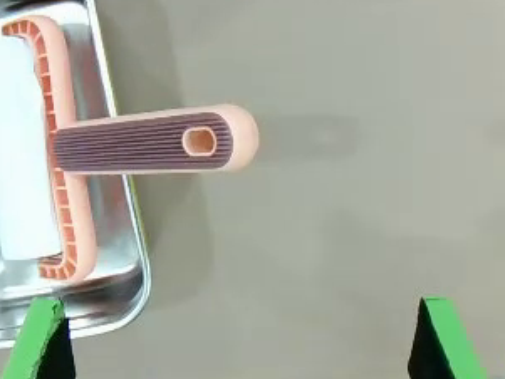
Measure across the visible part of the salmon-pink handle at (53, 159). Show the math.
True size ≈ 13.2 cm
Endpoints: (31, 15), (72, 282)
Size in pixels = √((72 − 31)² + (282 − 15)²) = 270 px
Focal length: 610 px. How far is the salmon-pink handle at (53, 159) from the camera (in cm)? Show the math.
Distance from the camera = focal length × true size ÷ size in pixels = 610 × 13.2 ÷ 270 = 29.8 cm
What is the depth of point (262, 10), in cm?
32.6
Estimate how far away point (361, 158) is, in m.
0.336
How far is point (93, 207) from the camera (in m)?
0.322
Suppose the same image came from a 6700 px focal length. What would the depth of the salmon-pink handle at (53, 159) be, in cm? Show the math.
Distance from the camera = focal length × true size ÷ size in pixels = 6700 × 13.2 ÷ 270 = 327.6 cm
